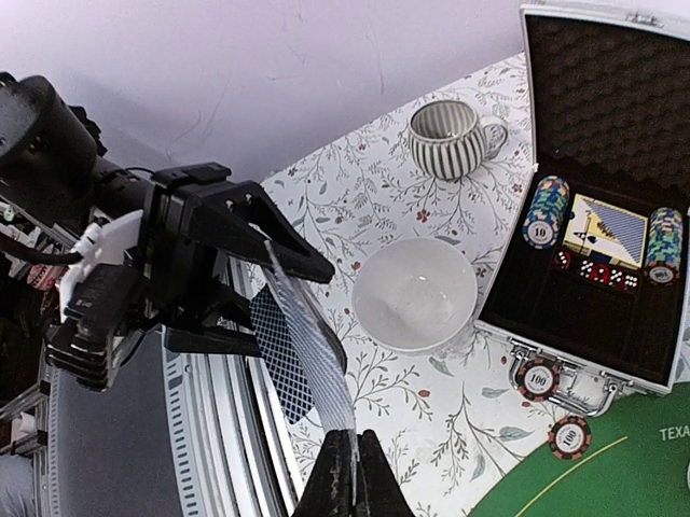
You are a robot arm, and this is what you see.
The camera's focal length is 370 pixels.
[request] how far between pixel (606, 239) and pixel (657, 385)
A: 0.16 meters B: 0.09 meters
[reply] A
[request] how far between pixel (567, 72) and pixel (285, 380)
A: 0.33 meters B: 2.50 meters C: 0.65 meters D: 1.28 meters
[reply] A
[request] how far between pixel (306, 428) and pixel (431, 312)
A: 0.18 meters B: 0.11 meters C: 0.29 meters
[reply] A
